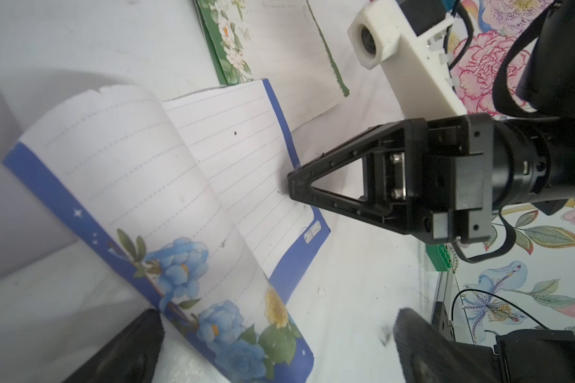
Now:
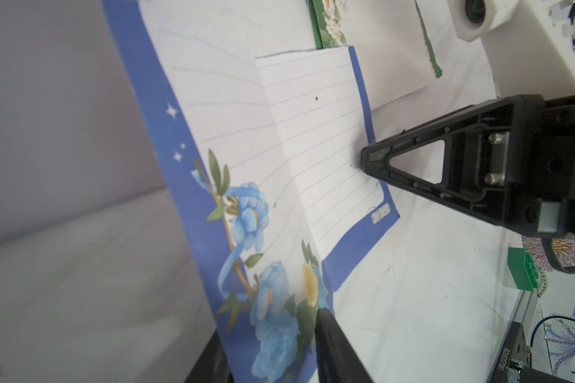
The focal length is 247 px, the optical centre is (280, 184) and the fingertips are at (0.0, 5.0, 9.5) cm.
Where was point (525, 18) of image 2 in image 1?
[406, 51]
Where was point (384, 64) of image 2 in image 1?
[296, 88]
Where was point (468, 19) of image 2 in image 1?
[365, 50]
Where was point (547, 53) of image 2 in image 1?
[427, 81]
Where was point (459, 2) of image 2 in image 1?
[355, 34]
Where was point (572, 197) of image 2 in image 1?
[453, 207]
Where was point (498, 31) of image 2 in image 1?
[389, 61]
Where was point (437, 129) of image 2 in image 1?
[348, 153]
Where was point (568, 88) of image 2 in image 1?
[445, 110]
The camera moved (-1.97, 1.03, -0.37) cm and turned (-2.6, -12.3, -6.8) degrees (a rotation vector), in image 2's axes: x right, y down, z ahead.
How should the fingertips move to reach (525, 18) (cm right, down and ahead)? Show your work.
In image 1: (406, 51)
Lens distortion: small, but non-square pixels can throw off triangulation
Depth by eye ≈ 12.2 cm
Right of the camera ≈ 12.2 cm
Down from the camera ≈ -7.7 cm
Offset = (right, down, depth) − fingertips = (12.2, -7.7, 12.2) − (0.0, 5.0, 9.5) = (12.2, -12.7, 2.7) cm
Between the fingers? no
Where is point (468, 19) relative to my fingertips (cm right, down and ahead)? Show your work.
In image 1: (365, 50)
Lens distortion: small, but non-square pixels can throw off triangulation
Depth by eye ≈ 14.1 cm
Right of the camera ≈ 10.8 cm
Down from the camera ≈ -8.8 cm
Offset = (right, down, depth) − fingertips = (10.8, -8.8, 14.1) − (0.0, 5.0, 9.5) = (10.8, -13.8, 4.6) cm
Between the fingers? no
